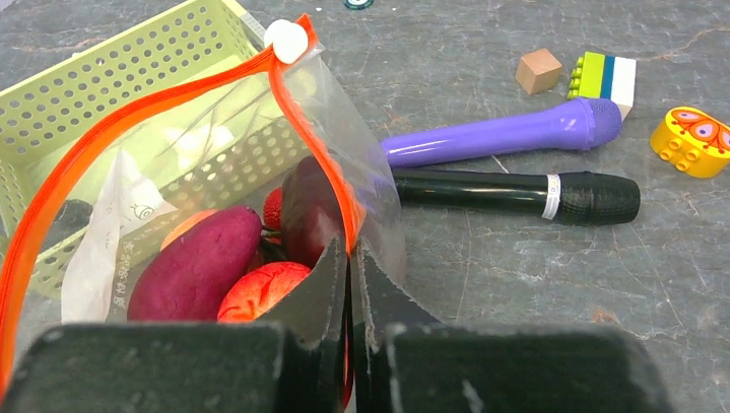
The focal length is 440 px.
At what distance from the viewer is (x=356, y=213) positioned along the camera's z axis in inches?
5.35

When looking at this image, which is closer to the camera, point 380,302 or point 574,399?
point 574,399

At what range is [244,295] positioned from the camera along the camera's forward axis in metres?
0.196

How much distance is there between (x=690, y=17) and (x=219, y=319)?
0.597 m

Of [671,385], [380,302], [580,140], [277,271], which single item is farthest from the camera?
[580,140]

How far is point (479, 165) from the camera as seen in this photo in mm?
418

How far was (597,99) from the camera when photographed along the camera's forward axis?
0.392 m

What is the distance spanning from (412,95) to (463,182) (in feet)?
0.465

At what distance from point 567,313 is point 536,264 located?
0.044 metres

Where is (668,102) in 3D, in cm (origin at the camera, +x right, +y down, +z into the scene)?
(30.5, -10.4, 44.3)

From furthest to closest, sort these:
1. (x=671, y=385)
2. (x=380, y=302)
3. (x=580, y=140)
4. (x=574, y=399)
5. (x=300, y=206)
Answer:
(x=580, y=140), (x=671, y=385), (x=300, y=206), (x=380, y=302), (x=574, y=399)

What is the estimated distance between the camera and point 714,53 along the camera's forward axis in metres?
0.472

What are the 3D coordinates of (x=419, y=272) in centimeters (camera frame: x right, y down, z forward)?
(4.6, 5.5, 37.1)

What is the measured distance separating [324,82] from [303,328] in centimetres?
12.0

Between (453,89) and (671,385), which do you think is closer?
(671,385)

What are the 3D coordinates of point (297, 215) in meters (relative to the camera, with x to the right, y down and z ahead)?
(-0.037, 0.005, 0.239)

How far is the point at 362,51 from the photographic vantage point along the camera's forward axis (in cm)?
51.2

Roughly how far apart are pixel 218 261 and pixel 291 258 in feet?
0.131

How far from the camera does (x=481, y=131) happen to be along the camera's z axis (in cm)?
39.9

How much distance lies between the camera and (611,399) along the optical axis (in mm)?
31

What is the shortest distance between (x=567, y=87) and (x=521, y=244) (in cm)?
19.4

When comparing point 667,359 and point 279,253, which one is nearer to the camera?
point 279,253

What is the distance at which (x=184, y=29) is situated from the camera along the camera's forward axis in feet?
1.524
